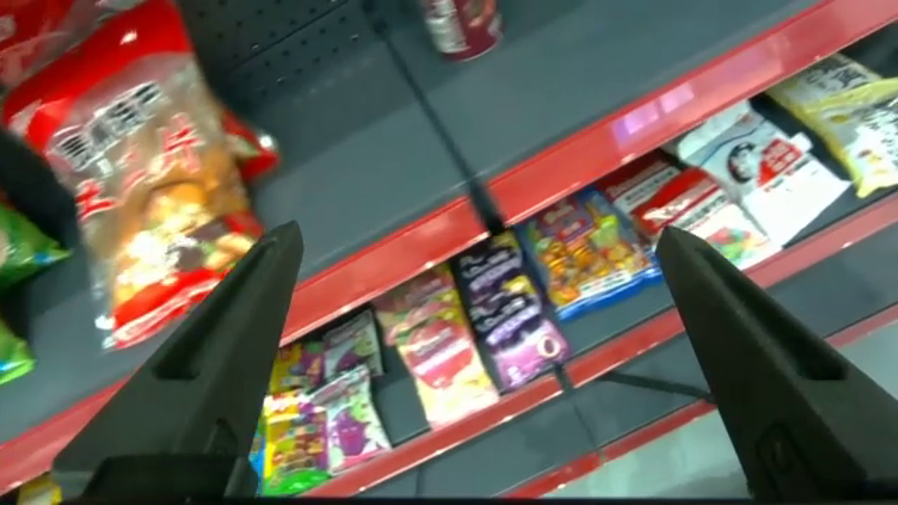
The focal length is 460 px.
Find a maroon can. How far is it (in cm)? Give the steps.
Pixel: (463, 21)
Endpoints: (430, 30), (501, 30)
Apparent size = 501 − 430 = 71 px
Actual size ≈ 6.8 cm
Depth = focal length × actual size / apparent size = 460 × 6.8 / 71 = 44.1 cm
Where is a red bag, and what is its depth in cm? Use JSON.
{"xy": [129, 126], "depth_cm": 39.3}
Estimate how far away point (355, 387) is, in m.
0.737
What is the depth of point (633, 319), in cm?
67.1
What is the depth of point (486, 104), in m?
0.398
